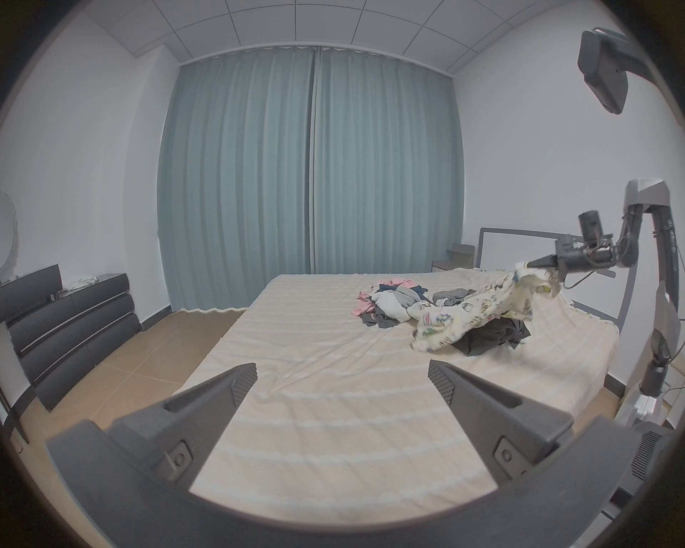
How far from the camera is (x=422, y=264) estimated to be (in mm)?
1944

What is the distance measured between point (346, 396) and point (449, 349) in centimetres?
37.7

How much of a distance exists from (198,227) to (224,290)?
2.262ft

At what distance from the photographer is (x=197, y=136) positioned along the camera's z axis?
1256mm

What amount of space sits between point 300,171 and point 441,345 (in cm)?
168.1

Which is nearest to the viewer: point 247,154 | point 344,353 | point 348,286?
point 344,353

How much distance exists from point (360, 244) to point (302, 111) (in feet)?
4.67

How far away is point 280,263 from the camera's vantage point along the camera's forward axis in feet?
5.63

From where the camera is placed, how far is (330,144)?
1.50 m

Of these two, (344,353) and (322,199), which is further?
(322,199)

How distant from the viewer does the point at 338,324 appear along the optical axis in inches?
28.44

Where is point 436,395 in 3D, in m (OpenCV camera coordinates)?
(0.222, 0.284, 0.353)

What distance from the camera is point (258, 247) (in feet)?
5.43

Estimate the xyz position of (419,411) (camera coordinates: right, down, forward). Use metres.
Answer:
(0.166, 0.292, 0.319)

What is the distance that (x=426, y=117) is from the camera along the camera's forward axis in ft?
5.07

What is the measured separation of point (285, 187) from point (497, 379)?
6.066 ft

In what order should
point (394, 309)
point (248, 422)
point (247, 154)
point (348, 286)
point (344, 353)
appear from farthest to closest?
point (247, 154)
point (348, 286)
point (394, 309)
point (344, 353)
point (248, 422)

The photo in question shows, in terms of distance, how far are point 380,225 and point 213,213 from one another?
1.62 meters

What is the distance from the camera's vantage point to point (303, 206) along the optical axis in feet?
5.28

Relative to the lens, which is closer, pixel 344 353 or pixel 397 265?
pixel 344 353

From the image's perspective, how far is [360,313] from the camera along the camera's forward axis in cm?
78.9

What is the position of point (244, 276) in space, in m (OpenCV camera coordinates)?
(-0.953, 0.024, 1.704)

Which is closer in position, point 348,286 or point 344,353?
point 344,353
